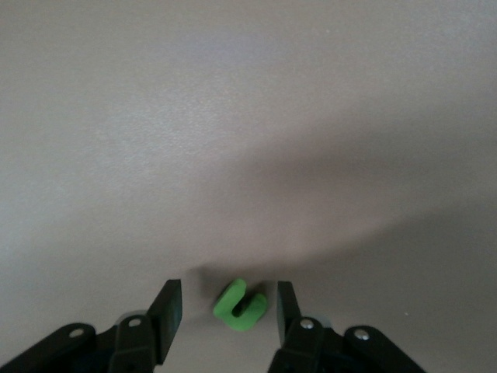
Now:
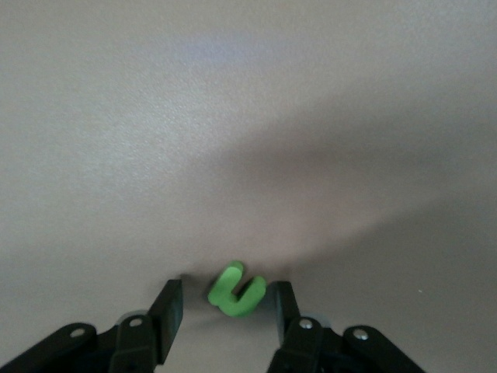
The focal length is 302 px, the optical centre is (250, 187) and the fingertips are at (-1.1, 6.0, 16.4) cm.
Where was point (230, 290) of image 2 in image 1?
[233, 305]
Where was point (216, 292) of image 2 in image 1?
[220, 306]
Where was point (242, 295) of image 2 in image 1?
[244, 311]
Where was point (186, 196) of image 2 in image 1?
[193, 201]
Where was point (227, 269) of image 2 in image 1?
[231, 285]
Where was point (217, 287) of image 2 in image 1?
[222, 301]
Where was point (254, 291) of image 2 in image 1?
[255, 308]
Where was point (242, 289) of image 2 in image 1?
[245, 304]
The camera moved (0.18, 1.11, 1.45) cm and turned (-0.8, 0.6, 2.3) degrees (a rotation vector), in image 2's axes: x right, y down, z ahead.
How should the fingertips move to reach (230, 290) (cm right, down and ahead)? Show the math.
In image 1: (233, 305)
Lens distortion: small
With the camera's turn undone = (233, 305) rotated by (0.8, -0.6, -2.3) degrees = (235, 301)
Parallax in y = 301 - 290 = 11 px
Pixels from centre = 301 - 187 = 114 px
Depth = (focal length × move down - pixels from centre × move ahead) / parallax = (302 × 1.11 - 114 × 1.45) / 11 = (335.22 - 165.3) / 11 = 169.92 / 11 = 15.4 cm
Right of the camera = (x - centre x) × depth / focal length = (230 - 250) × 15.4 / 302 = -1.0 cm
Down from the camera = (y - centre y) × depth / focal length = (290 - 187) × 15.4 / 302 = 5.3 cm
From the fingertips = (right, down, depth) - fingertips = (-1.0, 5.3, 15.4) - (-1.1, 6.0, 16.4) = (0.1, -0.7, -1.0) cm
Between the fingers? yes
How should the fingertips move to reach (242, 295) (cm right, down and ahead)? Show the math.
In image 1: (244, 311)
Lens distortion: small, but the point shifts too little to triangulate reliably
Depth ≈ 15.0 cm
Right of the camera = (x - centre x) × depth / focal length = (242 - 250) × 15.0 / 302 = -0.4 cm
Down from the camera = (y - centre y) × depth / focal length = (295 - 187) × 15.0 / 302 = 5.4 cm
From the fingertips = (right, down, depth) - fingertips = (-0.4, 5.4, 15.0) - (-1.1, 6.0, 16.4) = (0.7, -0.6, -1.4) cm
Between the fingers? yes
